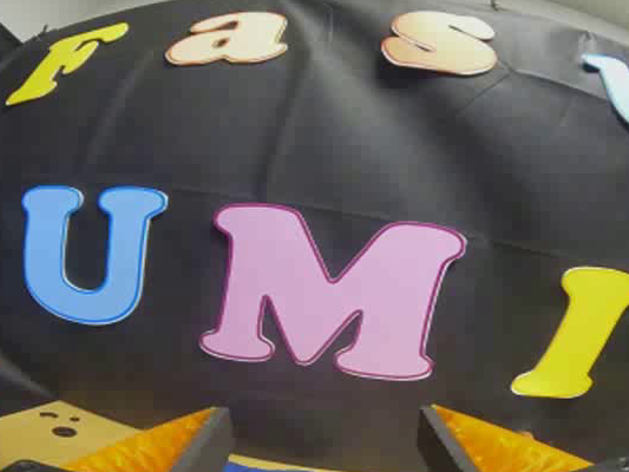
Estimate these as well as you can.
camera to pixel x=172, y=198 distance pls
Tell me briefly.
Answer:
About 24.6 inches.
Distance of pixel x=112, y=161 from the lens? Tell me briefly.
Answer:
Depth: 25.2 inches.
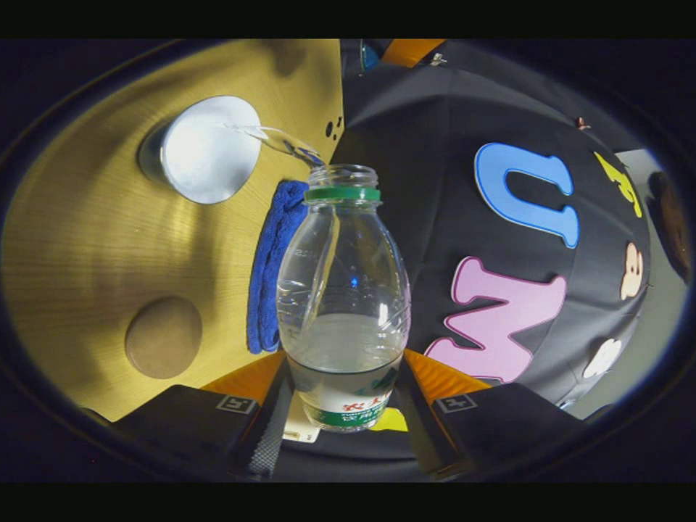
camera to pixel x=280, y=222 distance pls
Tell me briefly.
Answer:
About 11.3 inches.
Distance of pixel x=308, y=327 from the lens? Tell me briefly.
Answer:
Depth: 3.4 inches.
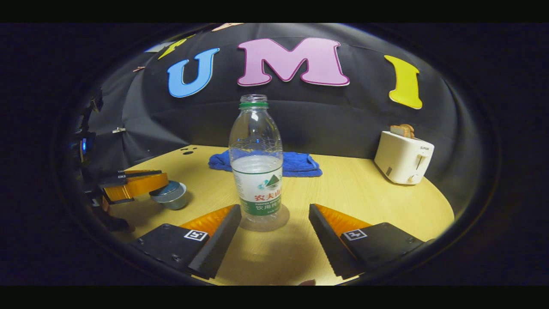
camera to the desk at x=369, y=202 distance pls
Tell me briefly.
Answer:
About 9.4 inches.
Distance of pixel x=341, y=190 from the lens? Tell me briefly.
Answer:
Depth: 11.7 inches.
